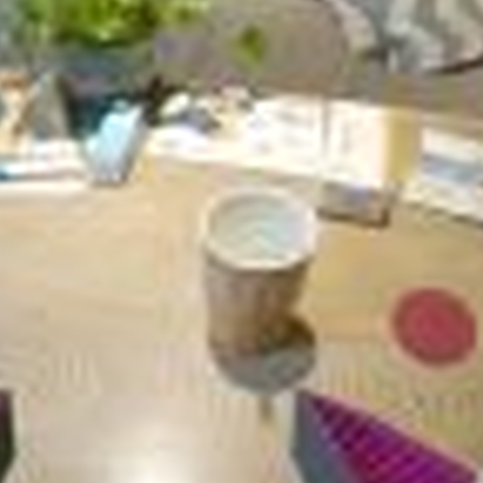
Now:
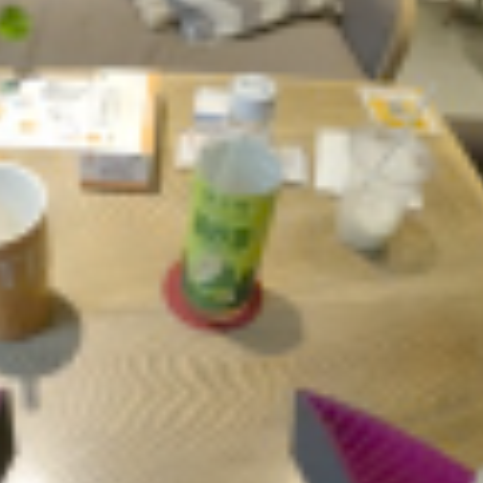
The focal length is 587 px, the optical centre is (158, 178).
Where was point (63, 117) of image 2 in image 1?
[298, 143]
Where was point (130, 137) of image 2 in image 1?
[371, 171]
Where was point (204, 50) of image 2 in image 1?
[407, 83]
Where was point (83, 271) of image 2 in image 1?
[320, 296]
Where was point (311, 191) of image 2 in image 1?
out of view
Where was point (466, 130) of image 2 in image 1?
out of view
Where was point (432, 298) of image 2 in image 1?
out of view
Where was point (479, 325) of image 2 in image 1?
out of view
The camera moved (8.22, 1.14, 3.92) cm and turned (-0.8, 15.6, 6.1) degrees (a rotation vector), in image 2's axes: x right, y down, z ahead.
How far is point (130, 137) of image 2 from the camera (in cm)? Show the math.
Same point in image 1: (371, 171)
Lens distortion: too large to triangulate
Estimated depth ≈ 60.4 cm
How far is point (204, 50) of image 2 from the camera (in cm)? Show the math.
Same point in image 1: (407, 83)
Lens distortion: too large to triangulate
Estimated depth ≈ 130.2 cm
